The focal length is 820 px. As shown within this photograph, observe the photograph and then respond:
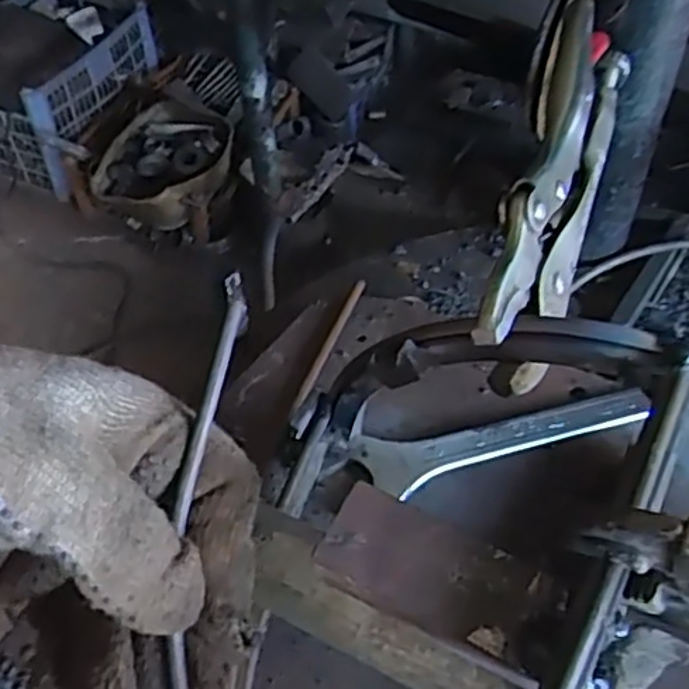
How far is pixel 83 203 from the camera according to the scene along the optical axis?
1.781 meters

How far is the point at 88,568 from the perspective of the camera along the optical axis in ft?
0.711

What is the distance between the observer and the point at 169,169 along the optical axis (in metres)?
1.633

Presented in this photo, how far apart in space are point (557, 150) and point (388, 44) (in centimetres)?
182.7

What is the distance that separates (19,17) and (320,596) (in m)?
1.987

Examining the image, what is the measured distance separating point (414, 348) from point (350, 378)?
42mm

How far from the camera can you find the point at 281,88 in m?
1.897

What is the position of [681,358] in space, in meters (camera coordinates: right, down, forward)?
(0.097, 0.004, 0.236)

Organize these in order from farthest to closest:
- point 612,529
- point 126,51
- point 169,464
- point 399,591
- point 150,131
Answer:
point 126,51, point 150,131, point 169,464, point 399,591, point 612,529

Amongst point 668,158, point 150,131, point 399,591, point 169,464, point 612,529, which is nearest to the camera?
point 612,529

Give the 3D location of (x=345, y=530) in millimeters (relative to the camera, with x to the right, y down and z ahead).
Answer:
(0, 52, 229)

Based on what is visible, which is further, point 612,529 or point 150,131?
point 150,131

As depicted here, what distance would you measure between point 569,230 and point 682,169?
0.341 m

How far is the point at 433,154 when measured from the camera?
59.7 cm

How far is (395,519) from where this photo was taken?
0.226 m

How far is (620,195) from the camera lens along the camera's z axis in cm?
43.9

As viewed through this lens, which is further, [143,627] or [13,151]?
[13,151]

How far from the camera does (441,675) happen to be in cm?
25.9

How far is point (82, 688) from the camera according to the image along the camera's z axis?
0.218 meters

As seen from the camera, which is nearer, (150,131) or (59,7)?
(150,131)

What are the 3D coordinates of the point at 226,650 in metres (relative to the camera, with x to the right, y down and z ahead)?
(-0.034, 0.088, 0.235)

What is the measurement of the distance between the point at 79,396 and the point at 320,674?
5.52 inches

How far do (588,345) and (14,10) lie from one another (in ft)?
6.514
